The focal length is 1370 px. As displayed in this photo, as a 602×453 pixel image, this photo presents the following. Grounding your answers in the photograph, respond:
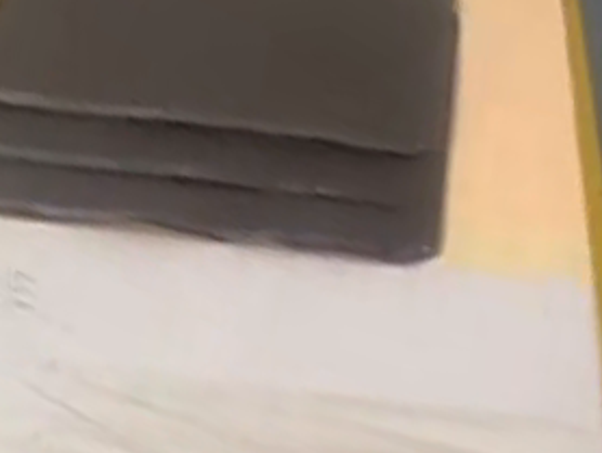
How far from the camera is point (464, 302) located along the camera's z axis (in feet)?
1.35

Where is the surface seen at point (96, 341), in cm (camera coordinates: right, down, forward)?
(-6.0, 3.4, 39.8)

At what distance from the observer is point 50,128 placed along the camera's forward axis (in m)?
0.46

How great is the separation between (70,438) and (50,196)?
9.4 centimetres

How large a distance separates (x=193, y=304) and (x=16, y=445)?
0.227 feet

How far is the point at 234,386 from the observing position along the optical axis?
0.39 metres

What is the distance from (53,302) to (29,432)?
0.05 metres

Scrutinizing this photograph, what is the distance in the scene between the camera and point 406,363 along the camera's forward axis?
0.40 meters

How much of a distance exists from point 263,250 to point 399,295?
1.79 inches

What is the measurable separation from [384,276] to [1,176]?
0.13 metres

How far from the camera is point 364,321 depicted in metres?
0.41

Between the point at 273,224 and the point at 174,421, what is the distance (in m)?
0.08

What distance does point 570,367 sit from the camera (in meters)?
0.40

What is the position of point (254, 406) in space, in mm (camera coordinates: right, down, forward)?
(-13, 51, 385)

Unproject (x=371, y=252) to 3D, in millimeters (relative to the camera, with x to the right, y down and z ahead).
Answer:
(22, 8, 428)

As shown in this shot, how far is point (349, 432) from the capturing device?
380mm

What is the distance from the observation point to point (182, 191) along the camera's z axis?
44.2cm

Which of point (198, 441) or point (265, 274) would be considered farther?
point (265, 274)

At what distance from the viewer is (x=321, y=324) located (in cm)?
40.5

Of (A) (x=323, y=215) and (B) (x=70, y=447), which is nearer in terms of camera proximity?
(B) (x=70, y=447)
